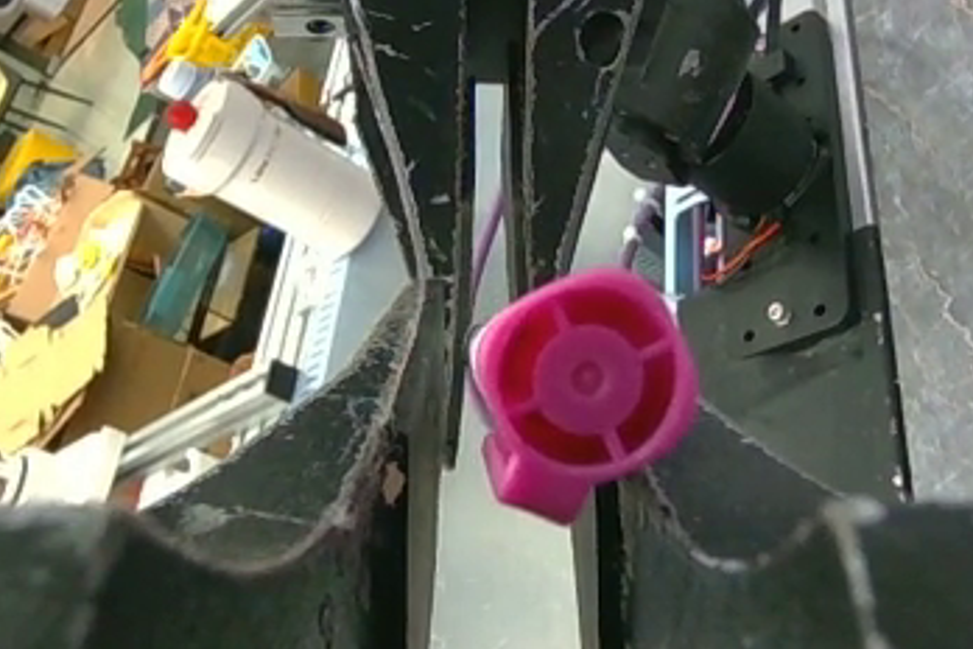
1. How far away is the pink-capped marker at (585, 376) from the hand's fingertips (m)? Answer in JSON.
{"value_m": 0.088}
